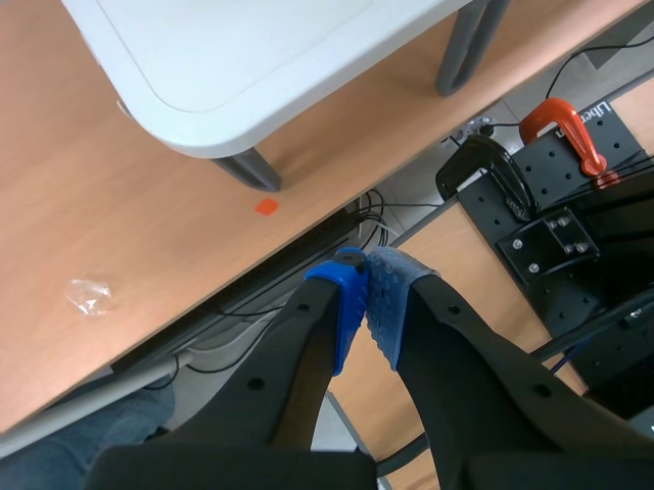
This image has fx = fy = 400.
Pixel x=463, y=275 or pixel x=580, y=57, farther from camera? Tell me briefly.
I'd go with pixel x=580, y=57.
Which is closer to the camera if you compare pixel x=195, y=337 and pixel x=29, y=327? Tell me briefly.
Pixel x=29, y=327 sits closer.
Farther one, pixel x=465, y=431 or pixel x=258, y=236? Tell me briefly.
Pixel x=258, y=236 lies farther out.
